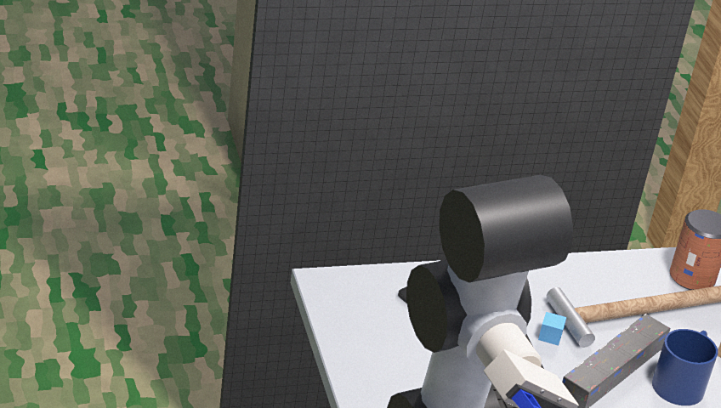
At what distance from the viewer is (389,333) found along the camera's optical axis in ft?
7.283

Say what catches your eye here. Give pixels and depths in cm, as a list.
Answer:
- cube [552,328]: 222.9 cm
- mug [684,366]: 212.8 cm

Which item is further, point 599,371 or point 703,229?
point 703,229

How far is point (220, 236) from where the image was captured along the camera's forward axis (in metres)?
3.568

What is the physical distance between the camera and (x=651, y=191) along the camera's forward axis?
394.1 cm

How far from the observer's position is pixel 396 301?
228.3 cm

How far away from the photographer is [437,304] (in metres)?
1.735

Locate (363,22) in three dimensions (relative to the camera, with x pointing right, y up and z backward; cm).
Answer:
(0.5, 29.5, -249.3)

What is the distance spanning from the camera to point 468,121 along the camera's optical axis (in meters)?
2.663

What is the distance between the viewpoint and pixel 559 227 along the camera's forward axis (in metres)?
1.653

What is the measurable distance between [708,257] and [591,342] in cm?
25.2

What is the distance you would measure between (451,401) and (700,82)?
72.91 inches

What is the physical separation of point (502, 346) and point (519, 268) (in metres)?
0.096

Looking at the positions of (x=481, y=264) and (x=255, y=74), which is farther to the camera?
(x=255, y=74)

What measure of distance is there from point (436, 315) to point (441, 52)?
0.908 metres

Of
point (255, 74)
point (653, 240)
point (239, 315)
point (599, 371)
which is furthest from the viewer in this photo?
point (653, 240)

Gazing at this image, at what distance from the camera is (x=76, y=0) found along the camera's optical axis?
173.38 inches

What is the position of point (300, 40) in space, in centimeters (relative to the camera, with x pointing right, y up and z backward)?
(-9.7, 26.5, -248.4)
